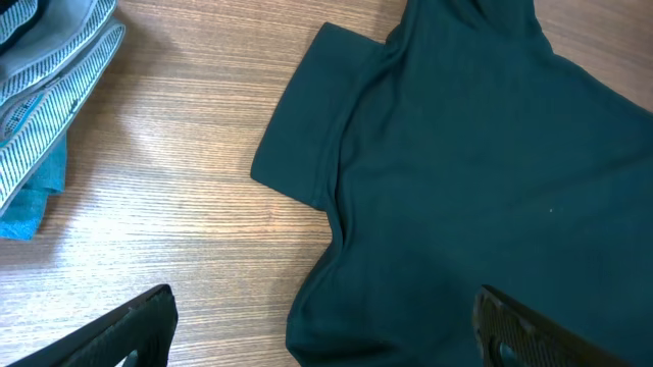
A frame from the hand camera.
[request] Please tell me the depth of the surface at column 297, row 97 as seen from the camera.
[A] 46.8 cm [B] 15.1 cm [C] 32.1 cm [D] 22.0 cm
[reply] C
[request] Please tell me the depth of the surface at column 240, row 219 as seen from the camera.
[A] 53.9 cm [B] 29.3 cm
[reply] B
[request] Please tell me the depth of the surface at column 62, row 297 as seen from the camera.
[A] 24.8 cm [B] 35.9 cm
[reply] A
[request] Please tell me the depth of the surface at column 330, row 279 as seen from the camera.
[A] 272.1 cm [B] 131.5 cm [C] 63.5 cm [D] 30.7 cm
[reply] D
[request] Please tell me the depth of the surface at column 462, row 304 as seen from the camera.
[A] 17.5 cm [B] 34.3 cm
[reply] B
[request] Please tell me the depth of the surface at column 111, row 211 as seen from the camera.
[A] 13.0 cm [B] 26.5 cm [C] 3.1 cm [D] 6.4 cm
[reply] B
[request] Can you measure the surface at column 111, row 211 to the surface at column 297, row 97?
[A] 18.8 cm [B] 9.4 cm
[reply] A
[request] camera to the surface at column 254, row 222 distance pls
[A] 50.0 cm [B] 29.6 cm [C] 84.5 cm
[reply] B
